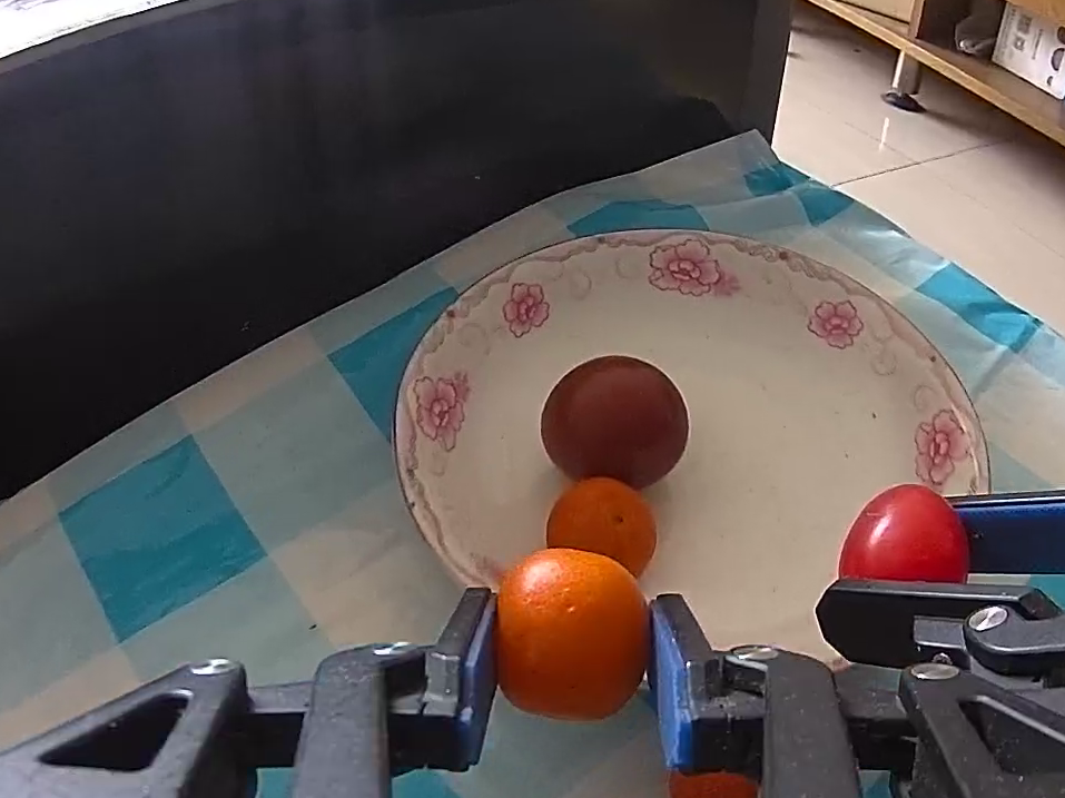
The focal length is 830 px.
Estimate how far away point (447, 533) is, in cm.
21.5
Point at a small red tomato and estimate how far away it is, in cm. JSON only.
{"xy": [910, 531], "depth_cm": 16.1}
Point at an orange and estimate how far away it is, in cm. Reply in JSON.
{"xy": [570, 617], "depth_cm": 13.4}
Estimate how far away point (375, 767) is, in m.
0.076
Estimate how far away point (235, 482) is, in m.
0.257
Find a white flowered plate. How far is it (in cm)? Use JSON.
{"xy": [818, 401], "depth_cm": 28.0}
